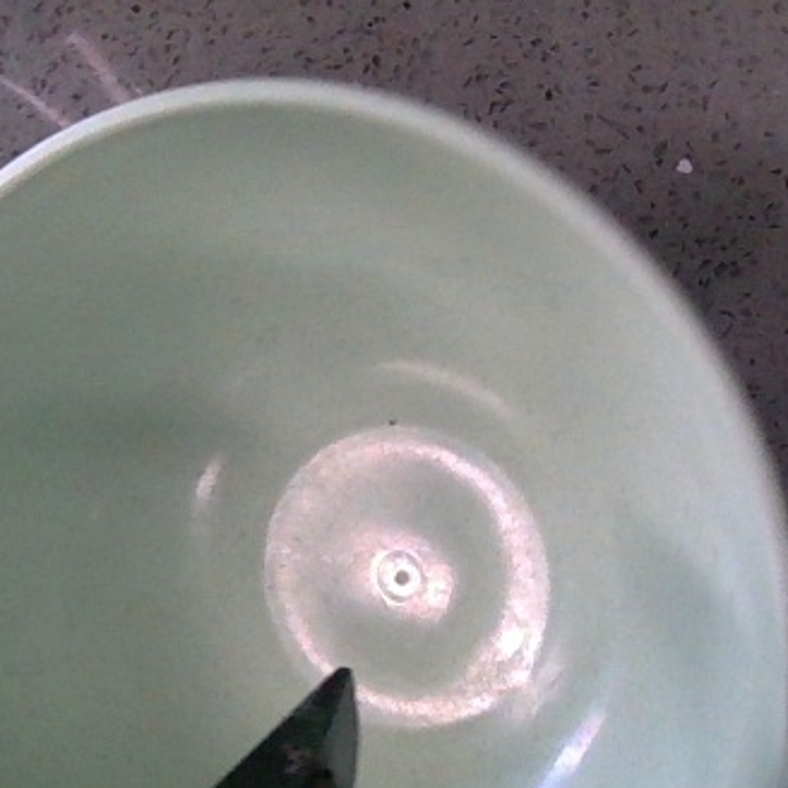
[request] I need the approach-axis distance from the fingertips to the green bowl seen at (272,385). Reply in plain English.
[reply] Along the tool axis, the green bowl seen at (272,385) sits beyond the tool tip by 0.075 meters.
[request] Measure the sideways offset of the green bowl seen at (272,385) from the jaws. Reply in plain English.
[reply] The arm's lateral step to align the jaws with the green bowl seen at (272,385) is 0.052 meters left.
